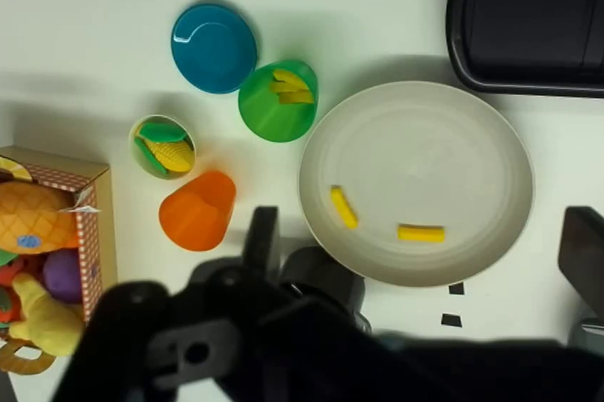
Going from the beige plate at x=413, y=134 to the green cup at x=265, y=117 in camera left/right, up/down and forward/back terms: 6.2 in to the left, 0.7 in up and 0.8 in back.
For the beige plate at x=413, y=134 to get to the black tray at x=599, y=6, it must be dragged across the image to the right.
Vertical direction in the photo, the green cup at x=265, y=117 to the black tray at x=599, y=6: up.
